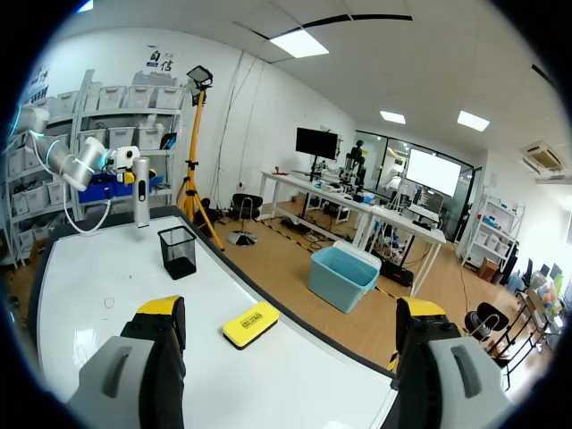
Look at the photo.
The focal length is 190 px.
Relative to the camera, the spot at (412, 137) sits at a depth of 4.313 m.
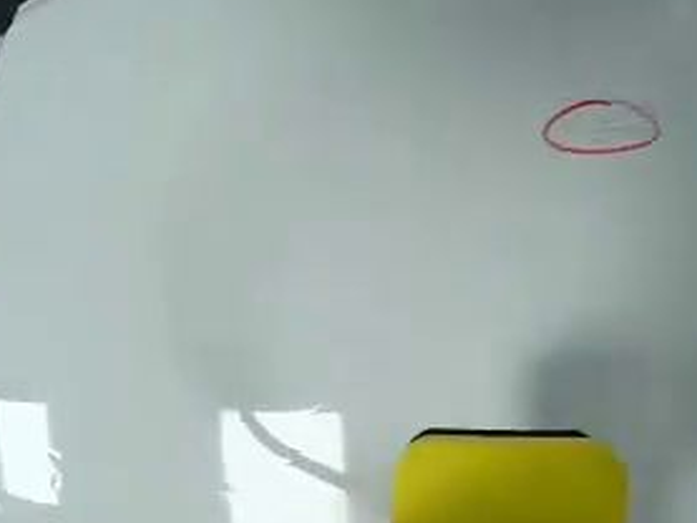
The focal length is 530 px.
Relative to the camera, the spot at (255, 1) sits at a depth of 0.234 m.
